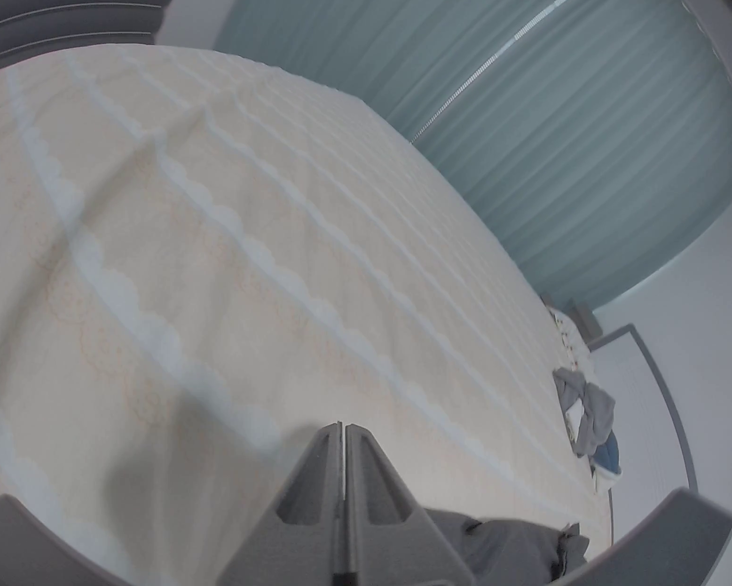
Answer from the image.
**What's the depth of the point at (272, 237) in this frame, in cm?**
Looks like 15.3 cm.

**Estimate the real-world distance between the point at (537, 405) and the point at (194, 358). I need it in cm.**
About 48.2 cm apart.

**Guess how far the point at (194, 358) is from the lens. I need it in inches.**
The camera is 3.4 in from the point at (194, 358).

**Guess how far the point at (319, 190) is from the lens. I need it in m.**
I'd say 0.227 m.

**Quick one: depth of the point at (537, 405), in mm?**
The point at (537, 405) sits about 348 mm away.

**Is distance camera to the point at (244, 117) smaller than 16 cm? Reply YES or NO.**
NO

